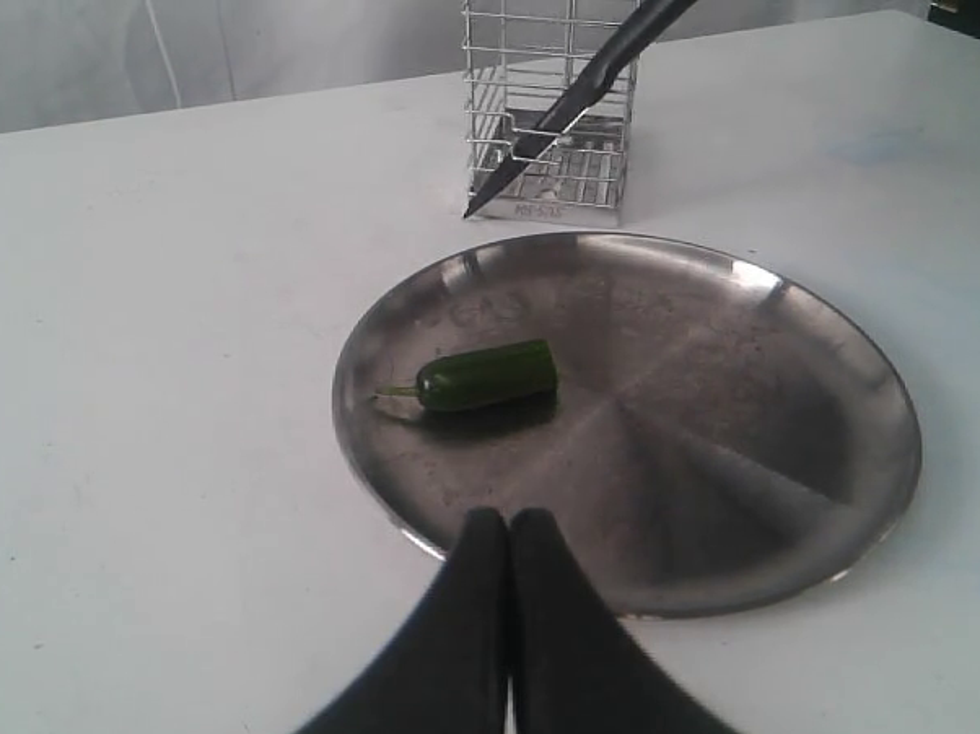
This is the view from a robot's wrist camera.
I need to move sideways to line up with the vegetable at (487, 375), and the move is 0.006 meters to the left.
I need to move sideways to line up with the plate at (712, 423), and the move is 0.095 meters to the right.
I need to move sideways to line up with the knife at (573, 101), and the move is 0.043 meters to the right.
Ignoring sideways offset, the vegetable at (487, 375) is ahead of the fingertips along the gripper's pointing direction by 0.230 meters.
In image space, the end effector points at the knife at (573, 101) after moving up.
Along the gripper's pointing direction, the knife at (573, 101) lies ahead of the fingertips by 0.393 meters.
The distance between the lens and the plate at (712, 423) is 0.361 meters.
